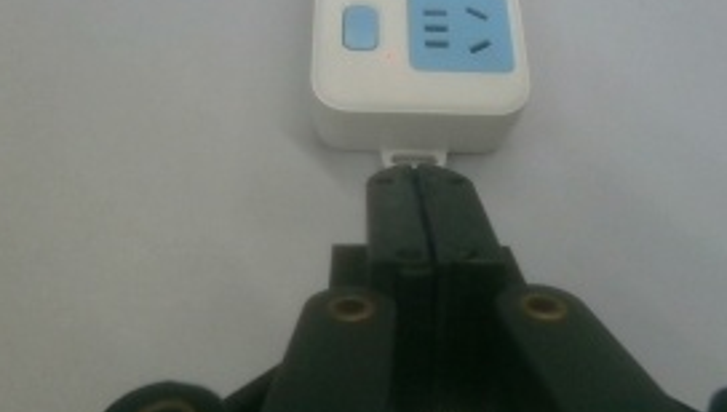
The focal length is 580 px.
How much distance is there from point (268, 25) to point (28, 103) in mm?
91

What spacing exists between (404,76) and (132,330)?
0.115m

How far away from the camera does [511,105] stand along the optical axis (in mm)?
181

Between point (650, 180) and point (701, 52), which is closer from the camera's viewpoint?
point (650, 180)

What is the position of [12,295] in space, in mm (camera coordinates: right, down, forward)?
(-109, 28, 180)

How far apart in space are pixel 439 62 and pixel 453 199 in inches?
3.71

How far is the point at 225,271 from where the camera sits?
0.612 feet

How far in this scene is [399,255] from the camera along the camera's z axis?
85 millimetres

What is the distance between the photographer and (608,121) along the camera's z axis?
0.214 metres

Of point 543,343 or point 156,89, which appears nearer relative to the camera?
point 543,343

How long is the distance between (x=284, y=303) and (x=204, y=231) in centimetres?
3.6

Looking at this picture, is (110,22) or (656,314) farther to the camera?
(110,22)

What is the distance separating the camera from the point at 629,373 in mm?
62

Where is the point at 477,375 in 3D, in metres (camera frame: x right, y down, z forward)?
(0.016, 0.024, 0.083)

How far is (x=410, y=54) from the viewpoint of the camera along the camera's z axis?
0.186m

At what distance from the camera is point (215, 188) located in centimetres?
19.6

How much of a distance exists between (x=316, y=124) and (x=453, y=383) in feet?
0.414

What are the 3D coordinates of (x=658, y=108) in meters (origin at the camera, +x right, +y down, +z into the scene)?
(0.112, -0.037, 0.217)

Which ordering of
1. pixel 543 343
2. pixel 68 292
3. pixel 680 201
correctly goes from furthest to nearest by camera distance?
pixel 680 201, pixel 68 292, pixel 543 343

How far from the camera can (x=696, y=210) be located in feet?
0.665

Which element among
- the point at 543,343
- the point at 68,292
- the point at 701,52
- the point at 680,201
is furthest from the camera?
the point at 701,52

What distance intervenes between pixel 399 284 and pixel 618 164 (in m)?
0.155

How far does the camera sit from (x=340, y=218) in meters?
0.195
